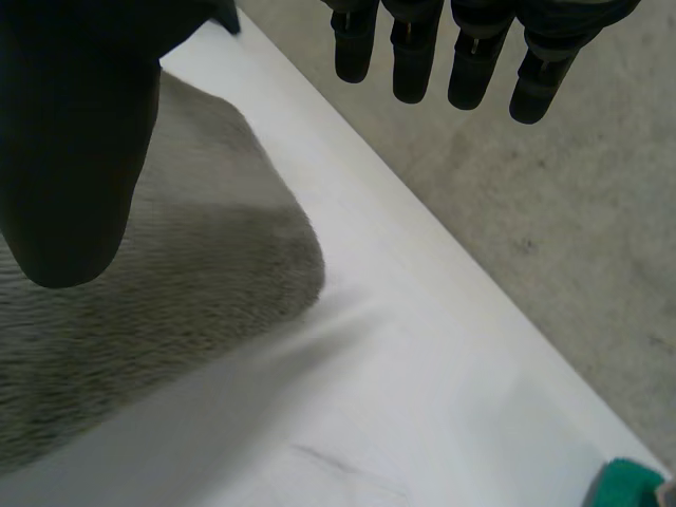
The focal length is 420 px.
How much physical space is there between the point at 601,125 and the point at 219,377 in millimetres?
591

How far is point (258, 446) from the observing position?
195mm

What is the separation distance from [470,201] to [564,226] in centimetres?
13.9

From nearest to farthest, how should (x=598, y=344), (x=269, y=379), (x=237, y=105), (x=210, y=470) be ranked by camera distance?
1. (x=210, y=470)
2. (x=269, y=379)
3. (x=237, y=105)
4. (x=598, y=344)

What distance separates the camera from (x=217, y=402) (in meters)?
0.20

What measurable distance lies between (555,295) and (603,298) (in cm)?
6.1

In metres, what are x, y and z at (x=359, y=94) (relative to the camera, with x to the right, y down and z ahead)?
(0.045, -0.276, 0.738)

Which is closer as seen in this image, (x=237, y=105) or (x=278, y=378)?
(x=278, y=378)

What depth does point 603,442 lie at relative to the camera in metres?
0.48

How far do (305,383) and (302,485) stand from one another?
57 millimetres

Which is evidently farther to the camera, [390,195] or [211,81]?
[390,195]

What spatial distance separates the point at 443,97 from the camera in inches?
26.10

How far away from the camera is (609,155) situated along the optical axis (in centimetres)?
55.5

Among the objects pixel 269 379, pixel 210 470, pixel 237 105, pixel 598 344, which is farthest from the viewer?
pixel 598 344

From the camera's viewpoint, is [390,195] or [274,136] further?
[390,195]

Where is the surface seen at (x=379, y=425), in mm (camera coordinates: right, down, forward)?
(28, 108, 256)

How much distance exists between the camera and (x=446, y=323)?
0.42m

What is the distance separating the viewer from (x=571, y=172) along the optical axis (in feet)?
1.90

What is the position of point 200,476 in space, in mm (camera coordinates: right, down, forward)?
(-55, 93, 169)

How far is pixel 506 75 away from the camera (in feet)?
2.00

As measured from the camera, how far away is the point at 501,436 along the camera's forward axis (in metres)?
0.34

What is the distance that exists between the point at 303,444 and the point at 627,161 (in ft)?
1.86

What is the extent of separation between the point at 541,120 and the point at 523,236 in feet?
0.55
